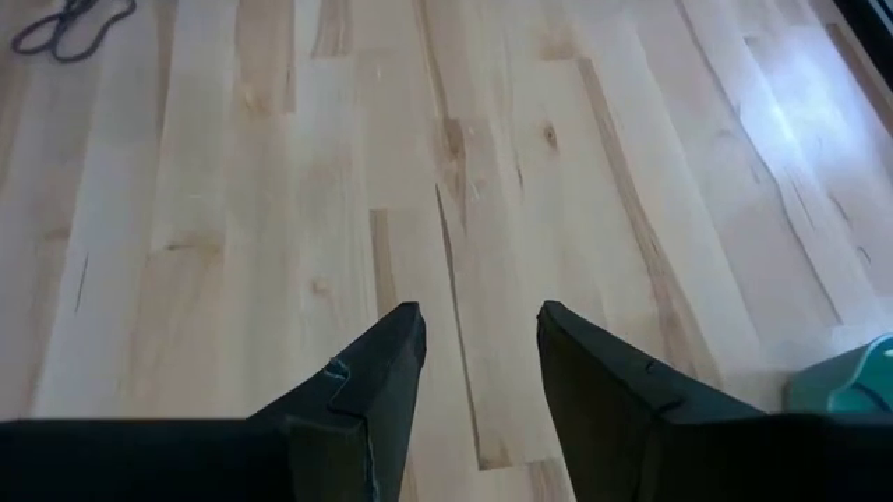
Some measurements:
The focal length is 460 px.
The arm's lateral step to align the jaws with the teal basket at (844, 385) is 173 millimetres to the right.
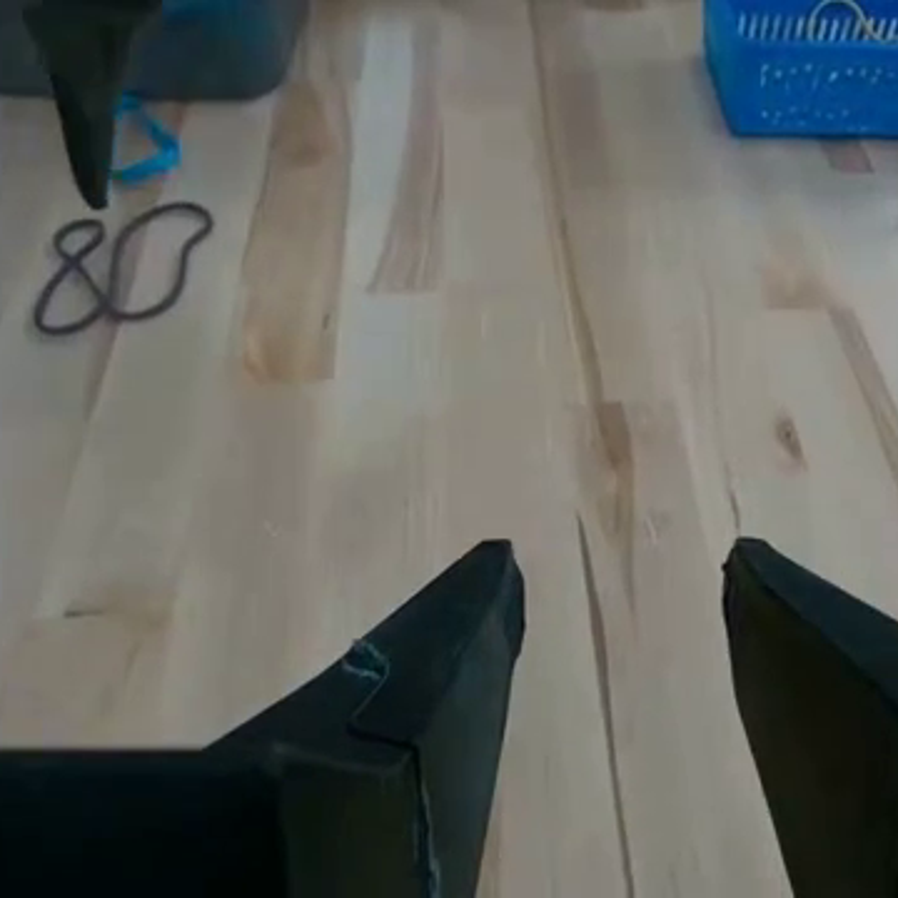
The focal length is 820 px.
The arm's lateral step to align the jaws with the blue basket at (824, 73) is 118 millimetres to the right.
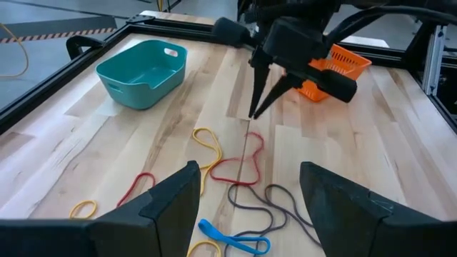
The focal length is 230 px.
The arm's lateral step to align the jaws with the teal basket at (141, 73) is 194 millimetres to the left.
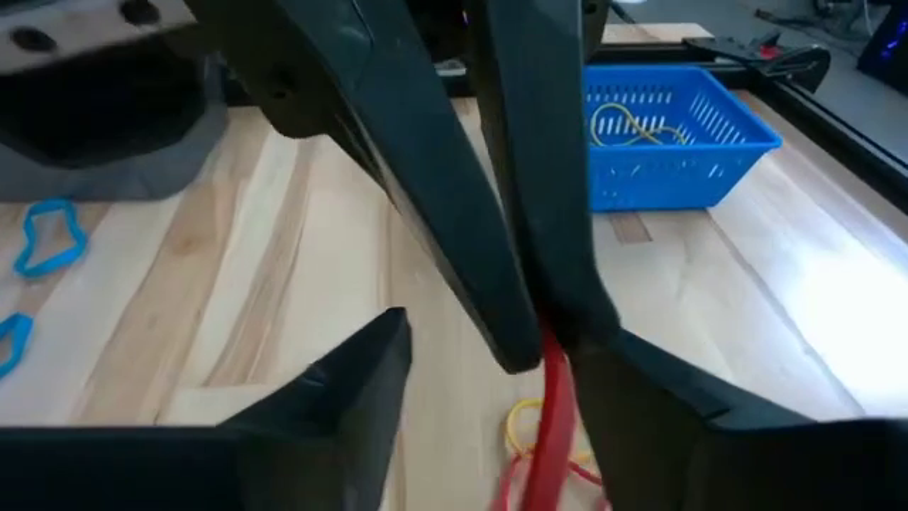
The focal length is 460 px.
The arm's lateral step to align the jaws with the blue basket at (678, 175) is 127 millimetres to the right.
